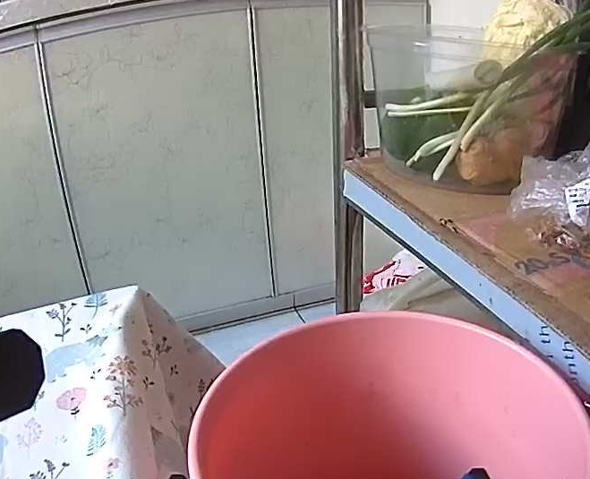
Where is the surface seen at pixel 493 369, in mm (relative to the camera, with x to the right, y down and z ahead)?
(134, 84, 345)

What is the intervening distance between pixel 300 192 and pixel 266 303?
27.5 centimetres

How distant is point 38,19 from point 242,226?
1.969ft

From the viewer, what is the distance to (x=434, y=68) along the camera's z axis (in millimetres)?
491

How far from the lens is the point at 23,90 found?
2.980 feet

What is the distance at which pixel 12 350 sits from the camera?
0.361ft

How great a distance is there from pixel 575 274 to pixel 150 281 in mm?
937

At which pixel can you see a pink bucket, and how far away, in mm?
(378, 396), 393 mm

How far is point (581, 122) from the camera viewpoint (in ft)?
1.714

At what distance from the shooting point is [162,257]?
3.718 feet

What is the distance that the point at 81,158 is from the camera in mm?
995

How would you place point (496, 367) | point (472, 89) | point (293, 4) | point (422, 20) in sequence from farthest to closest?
point (422, 20) → point (293, 4) → point (472, 89) → point (496, 367)

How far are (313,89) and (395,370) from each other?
81.6 cm

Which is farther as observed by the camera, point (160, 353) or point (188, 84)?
point (188, 84)

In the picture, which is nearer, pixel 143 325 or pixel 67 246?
pixel 143 325

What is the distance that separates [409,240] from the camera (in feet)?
1.733

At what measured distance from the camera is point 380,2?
1060 millimetres

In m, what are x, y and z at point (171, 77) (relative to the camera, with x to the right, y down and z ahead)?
(-0.232, -0.312, 0.998)
